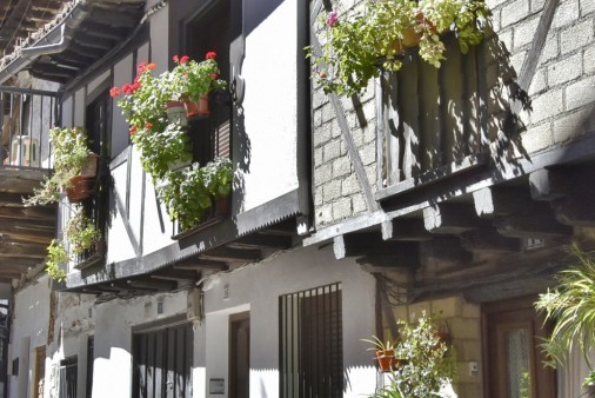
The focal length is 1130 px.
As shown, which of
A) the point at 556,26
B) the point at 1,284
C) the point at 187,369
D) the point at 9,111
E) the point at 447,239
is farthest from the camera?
the point at 1,284

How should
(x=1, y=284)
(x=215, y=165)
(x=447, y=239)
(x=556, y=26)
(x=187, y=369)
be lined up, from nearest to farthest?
(x=556, y=26) → (x=447, y=239) → (x=215, y=165) → (x=187, y=369) → (x=1, y=284)

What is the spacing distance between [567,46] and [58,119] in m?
10.8

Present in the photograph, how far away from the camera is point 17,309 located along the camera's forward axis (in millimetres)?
23980

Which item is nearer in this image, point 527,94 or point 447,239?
point 527,94

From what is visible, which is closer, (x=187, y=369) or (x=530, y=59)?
(x=530, y=59)

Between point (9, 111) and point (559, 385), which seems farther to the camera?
point (9, 111)

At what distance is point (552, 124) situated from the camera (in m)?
6.05

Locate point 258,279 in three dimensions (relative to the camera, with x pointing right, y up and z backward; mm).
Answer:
(-366, -751, -10625)

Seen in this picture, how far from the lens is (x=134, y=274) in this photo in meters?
12.0

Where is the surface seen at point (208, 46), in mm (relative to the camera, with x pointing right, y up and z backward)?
(-911, 1566, -11645)

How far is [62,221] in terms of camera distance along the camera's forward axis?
50.9 feet

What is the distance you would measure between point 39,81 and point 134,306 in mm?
5975

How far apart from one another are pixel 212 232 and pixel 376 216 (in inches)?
115

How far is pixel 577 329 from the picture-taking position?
5837 mm

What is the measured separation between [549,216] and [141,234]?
20.6ft

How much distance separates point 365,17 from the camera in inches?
286

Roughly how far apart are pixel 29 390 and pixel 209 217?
486 inches

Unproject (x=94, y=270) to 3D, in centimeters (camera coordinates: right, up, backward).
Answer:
(-239, -84, -1349)

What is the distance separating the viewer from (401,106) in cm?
752

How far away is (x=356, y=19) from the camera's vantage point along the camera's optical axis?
7.32 metres

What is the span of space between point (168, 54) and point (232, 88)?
181 centimetres

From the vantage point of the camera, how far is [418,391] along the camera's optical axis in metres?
7.83
